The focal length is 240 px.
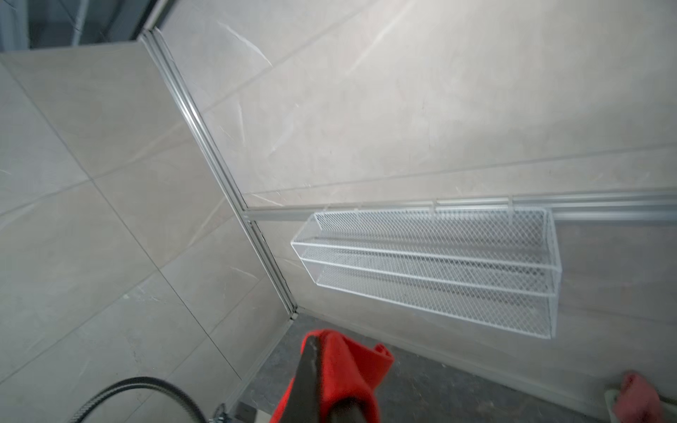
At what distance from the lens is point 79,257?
0.525m

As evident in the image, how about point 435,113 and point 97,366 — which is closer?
point 435,113

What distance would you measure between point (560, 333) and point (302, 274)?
646 mm

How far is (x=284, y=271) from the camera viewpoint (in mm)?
902

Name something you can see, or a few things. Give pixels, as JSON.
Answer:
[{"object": "white mesh shelf", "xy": [432, 263]}]

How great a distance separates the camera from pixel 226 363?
0.785 m

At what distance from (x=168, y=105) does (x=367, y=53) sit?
1.898ft

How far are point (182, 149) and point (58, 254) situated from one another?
0.348 metres

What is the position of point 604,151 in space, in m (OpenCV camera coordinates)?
(0.334, -0.068, 0.283)

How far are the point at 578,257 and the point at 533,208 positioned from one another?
0.115 metres

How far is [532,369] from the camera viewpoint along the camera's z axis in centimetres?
49.6

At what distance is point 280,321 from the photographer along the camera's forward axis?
0.959 meters

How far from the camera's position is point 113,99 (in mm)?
568

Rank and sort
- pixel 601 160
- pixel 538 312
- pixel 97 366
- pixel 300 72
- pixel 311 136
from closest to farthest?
1. pixel 601 160
2. pixel 538 312
3. pixel 300 72
4. pixel 311 136
5. pixel 97 366

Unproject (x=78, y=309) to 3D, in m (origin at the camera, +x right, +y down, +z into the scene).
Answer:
(-0.542, 0.202, 0.523)

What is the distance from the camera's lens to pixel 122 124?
58.1 centimetres

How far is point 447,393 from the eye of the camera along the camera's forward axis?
0.544m

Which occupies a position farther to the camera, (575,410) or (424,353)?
(424,353)
